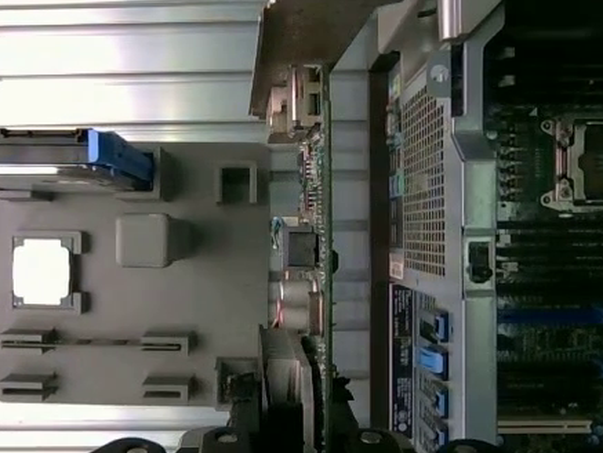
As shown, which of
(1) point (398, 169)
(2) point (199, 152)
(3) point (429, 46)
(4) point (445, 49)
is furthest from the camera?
(2) point (199, 152)

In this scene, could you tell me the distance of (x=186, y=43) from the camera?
1.402ft

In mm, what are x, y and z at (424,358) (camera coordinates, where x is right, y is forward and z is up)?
(68, 306, -73)

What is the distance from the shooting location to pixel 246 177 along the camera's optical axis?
39.9 cm

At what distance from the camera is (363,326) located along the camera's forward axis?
0.432m

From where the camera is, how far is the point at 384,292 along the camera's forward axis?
16.49 inches

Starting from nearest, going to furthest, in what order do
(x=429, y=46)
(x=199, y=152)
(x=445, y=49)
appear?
(x=445, y=49) → (x=429, y=46) → (x=199, y=152)

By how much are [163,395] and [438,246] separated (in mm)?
232

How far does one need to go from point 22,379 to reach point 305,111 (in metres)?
0.363

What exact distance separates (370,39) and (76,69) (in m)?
0.232

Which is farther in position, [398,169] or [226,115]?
[226,115]

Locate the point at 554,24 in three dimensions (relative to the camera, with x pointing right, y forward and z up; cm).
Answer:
(17.8, 40.1, 14.3)

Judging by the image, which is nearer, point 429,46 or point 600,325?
point 429,46

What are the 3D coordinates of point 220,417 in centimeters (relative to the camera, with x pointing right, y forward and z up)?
(-6.5, 42.5, -15.2)

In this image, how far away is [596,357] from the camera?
1.398 feet

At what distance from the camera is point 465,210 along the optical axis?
0.881 ft

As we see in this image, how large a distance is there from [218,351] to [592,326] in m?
0.287

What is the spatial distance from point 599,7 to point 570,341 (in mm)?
236

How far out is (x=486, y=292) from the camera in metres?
0.269

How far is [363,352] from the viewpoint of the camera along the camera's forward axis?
0.432 metres

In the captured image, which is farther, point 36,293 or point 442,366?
point 36,293

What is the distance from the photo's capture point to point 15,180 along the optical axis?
366mm

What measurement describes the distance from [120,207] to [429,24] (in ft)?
0.840
